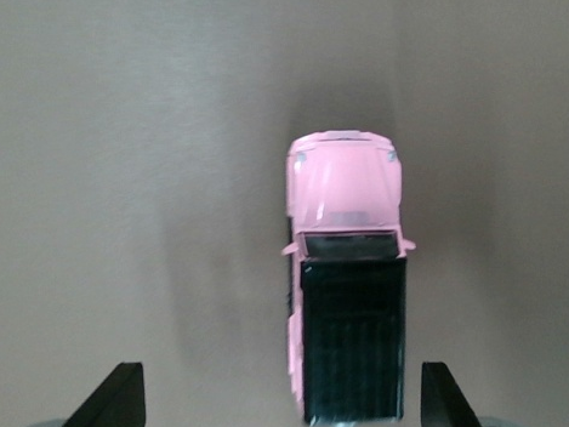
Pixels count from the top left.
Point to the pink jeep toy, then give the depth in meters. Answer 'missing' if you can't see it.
x=346, y=292, 0.183 meters
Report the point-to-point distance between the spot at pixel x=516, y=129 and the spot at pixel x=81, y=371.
approximately 0.244 meters
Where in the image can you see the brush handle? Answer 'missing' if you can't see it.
missing
